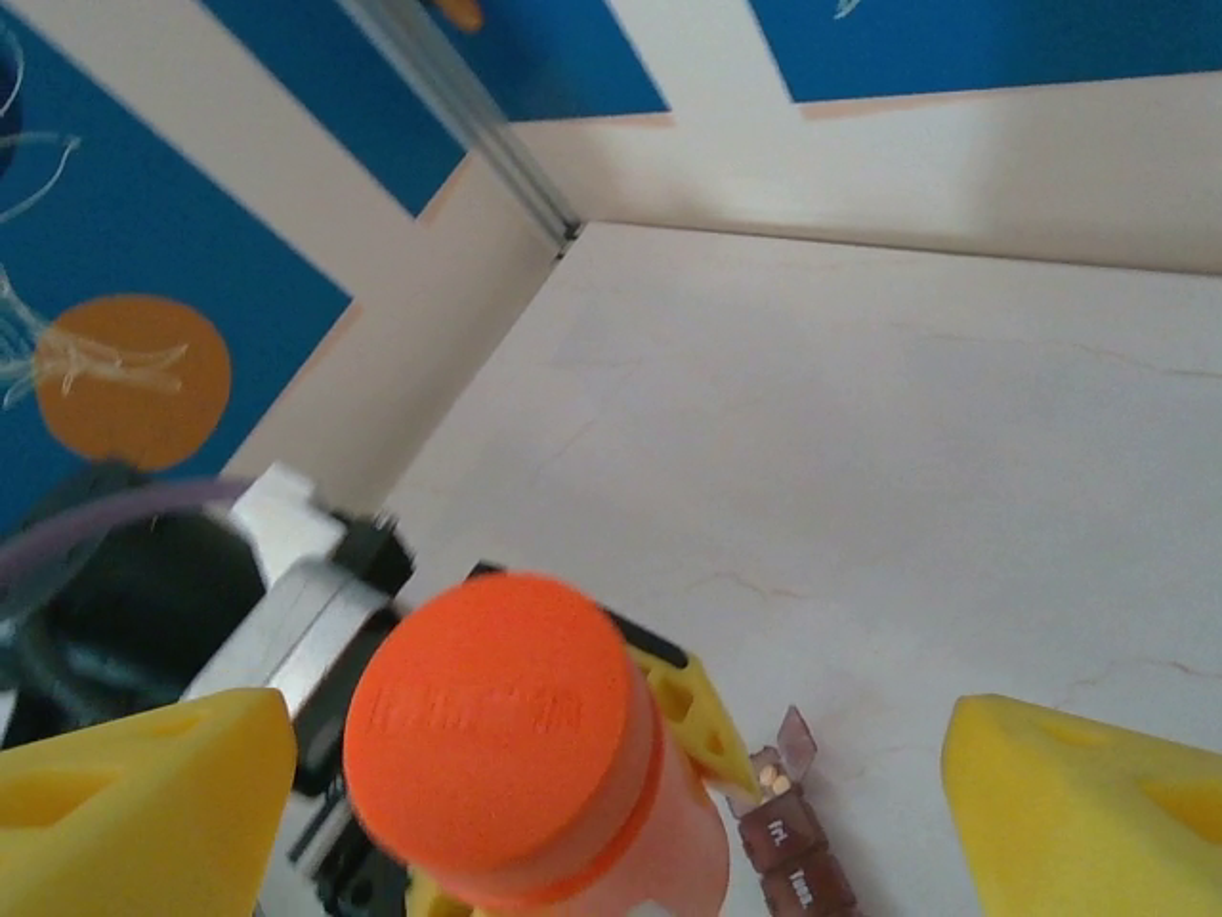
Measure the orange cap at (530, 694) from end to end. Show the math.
Actual size ≈ 4.6 cm
Endpoints: (419, 864), (591, 602)
Apparent size = √((591 - 419)² + (864 - 602)²) = 313 px
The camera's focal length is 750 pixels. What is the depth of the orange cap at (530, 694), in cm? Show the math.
Distance from the camera = focal length × actual size / apparent size = 750 × 4.6 / 313 = 11.0 cm
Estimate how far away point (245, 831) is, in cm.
8.4
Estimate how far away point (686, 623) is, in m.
0.51
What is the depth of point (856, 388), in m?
0.54
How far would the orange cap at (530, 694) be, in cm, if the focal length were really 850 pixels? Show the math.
Distance from the camera = focal length × actual size / apparent size = 850 × 4.6 / 313 = 12.5 cm
